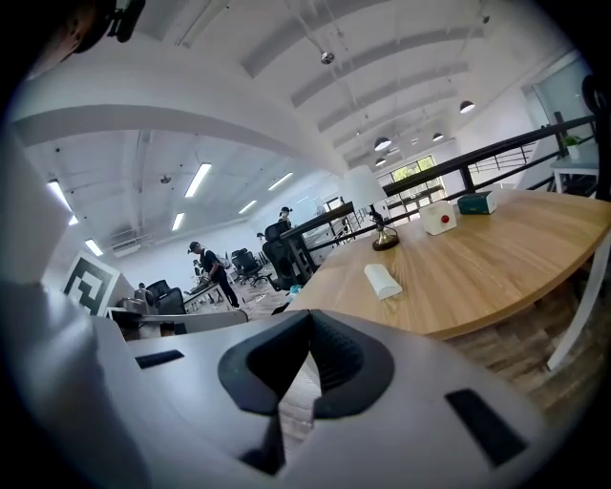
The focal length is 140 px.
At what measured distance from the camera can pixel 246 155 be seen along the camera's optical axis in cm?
373.6

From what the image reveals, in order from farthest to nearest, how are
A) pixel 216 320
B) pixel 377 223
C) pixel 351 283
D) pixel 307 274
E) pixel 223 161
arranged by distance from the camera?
pixel 223 161 → pixel 307 274 → pixel 377 223 → pixel 351 283 → pixel 216 320

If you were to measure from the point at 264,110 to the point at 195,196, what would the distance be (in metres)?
4.109

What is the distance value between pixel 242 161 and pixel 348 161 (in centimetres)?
425.2

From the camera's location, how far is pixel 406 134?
4.147 m

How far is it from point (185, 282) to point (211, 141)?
4.633 metres

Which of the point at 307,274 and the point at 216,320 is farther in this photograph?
the point at 307,274

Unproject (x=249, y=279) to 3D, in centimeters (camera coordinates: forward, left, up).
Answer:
(484.6, 207.8, -136.4)

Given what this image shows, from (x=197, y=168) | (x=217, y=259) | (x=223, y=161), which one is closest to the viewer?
(x=217, y=259)

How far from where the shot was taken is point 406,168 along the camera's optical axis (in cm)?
497.7

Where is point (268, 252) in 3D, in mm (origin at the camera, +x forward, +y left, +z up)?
(1624, 451, -132)

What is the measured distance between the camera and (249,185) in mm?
5271

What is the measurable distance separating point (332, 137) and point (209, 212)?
5579 mm

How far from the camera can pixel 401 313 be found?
0.255m

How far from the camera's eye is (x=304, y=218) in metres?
5.767

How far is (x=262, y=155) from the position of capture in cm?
410.5

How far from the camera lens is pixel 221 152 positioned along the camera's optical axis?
10.241 feet

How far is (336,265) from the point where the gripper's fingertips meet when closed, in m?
0.623

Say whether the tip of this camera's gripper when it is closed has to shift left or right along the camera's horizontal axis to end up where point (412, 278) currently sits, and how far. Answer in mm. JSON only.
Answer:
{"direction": "right", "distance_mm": 294}

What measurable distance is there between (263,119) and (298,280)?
7.061 feet

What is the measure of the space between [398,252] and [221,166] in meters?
4.864

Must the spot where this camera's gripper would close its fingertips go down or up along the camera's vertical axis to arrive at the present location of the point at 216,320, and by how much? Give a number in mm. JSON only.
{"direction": "down", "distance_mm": 44}

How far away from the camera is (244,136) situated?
1.326m

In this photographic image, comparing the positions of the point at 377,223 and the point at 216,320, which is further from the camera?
the point at 377,223

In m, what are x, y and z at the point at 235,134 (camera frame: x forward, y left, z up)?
(1.227, 0.769, 1.135)

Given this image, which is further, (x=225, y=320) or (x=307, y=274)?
(x=307, y=274)

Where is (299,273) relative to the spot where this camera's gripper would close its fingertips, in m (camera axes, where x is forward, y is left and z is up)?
(1.626, 0.098, -0.344)
